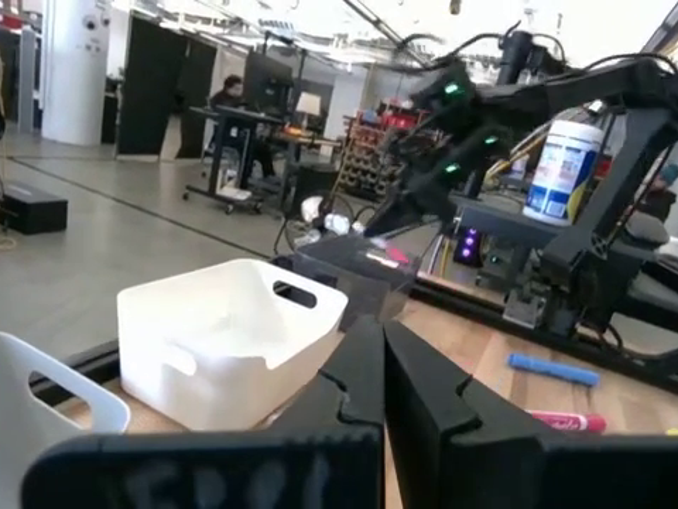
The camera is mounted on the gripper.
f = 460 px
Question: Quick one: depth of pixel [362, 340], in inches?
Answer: approximately 3.6 in

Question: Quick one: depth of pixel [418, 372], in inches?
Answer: approximately 3.0 in

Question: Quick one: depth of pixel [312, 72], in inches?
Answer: approximately 161.2 in

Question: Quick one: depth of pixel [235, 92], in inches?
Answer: approximately 151.4 in

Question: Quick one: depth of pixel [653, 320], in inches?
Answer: approximately 24.9 in

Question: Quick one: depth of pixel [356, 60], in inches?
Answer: approximately 161.1 in

